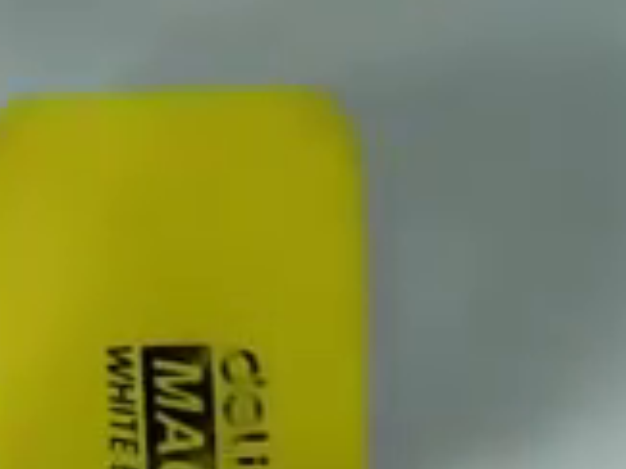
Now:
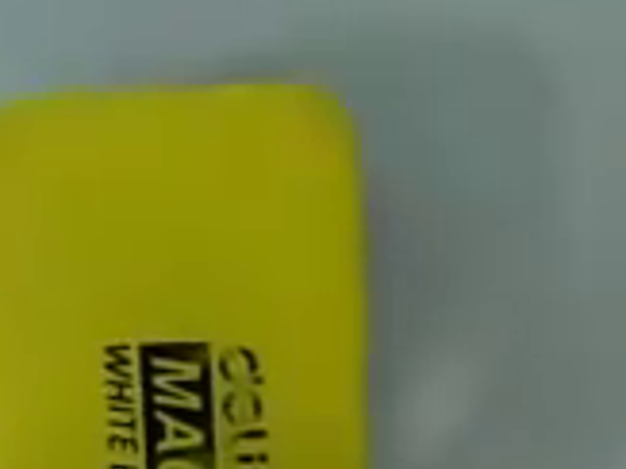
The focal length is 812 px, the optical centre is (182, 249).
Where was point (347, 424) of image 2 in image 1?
moved
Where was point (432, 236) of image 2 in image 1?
hidden
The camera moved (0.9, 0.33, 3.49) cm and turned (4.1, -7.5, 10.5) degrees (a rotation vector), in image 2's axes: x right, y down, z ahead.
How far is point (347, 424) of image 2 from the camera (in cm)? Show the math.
Same point in image 1: it moved, so can't triangulate
Depth by eye ≈ 8.8 cm
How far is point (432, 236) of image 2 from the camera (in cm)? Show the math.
Same point in image 1: hidden, so can't triangulate
Depth by eye ≈ 12.4 cm
